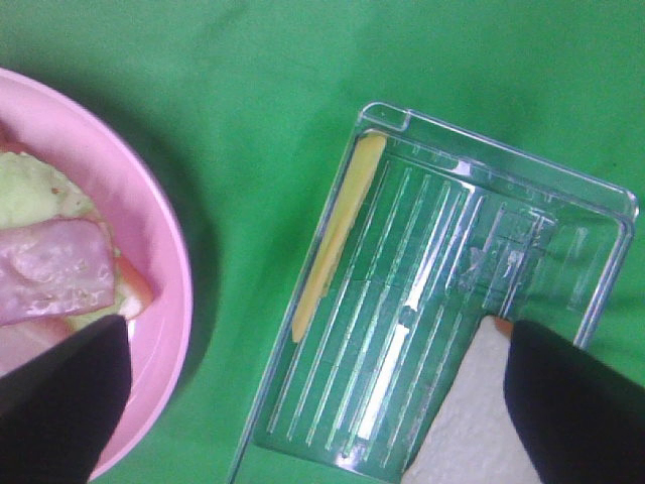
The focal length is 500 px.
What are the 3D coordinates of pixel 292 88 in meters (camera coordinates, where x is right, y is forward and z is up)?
(-0.015, 0.252, 0.068)

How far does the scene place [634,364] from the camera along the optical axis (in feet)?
0.923

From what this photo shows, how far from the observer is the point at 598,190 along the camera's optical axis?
0.869ft

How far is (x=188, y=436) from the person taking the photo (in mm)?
264

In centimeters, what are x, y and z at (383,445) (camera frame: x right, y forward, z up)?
(3.3, 27.8, -12.1)

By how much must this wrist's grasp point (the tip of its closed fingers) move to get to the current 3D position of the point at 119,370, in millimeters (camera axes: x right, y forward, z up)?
(-45, -9, -1)

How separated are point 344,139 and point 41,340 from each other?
171 mm

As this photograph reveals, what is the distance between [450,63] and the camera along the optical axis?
10.16 inches

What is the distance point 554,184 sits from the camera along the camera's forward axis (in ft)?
0.847

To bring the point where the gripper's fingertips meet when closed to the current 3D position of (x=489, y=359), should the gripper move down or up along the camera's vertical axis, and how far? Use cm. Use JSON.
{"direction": "down", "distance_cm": 3.6}

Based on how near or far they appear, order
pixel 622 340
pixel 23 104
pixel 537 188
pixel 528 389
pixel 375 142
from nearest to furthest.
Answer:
pixel 528 389
pixel 375 142
pixel 23 104
pixel 537 188
pixel 622 340

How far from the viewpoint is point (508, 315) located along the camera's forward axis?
0.900ft

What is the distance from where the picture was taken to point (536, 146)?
0.265 m

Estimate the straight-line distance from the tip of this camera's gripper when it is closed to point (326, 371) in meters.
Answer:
0.157

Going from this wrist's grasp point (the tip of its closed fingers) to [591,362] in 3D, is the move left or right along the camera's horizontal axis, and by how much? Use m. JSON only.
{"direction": "right", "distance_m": 0.052}

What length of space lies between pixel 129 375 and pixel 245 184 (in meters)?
0.150

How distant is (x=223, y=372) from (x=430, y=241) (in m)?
0.128

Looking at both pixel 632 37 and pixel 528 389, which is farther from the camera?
pixel 632 37

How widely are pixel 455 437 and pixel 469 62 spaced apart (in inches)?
7.40

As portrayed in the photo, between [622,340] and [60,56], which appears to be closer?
[60,56]

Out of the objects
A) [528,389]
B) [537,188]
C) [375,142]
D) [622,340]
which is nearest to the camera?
[528,389]

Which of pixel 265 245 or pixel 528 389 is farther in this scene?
pixel 265 245

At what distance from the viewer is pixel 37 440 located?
3.22 inches

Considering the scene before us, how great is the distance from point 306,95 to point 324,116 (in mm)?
14

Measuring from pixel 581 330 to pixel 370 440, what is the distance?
0.129 metres

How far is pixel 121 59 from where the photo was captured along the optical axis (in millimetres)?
247

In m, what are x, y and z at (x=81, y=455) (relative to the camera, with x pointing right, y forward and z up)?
(-0.046, 0.097, -0.044)
